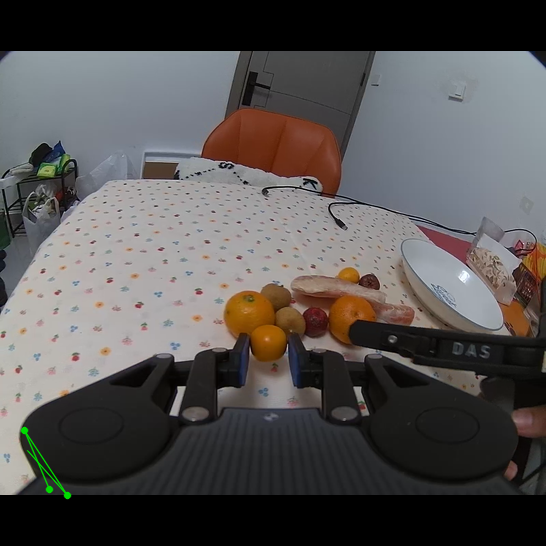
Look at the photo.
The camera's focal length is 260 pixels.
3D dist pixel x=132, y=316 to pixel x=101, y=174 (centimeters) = 143
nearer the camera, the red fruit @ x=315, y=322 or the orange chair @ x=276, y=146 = red fruit
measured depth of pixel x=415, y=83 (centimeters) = 92
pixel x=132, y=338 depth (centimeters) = 17
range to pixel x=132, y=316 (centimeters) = 19
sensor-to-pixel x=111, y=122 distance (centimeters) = 115
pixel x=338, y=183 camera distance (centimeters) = 78
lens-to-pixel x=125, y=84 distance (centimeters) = 102
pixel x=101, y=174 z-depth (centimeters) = 114
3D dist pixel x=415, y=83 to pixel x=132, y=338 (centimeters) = 164
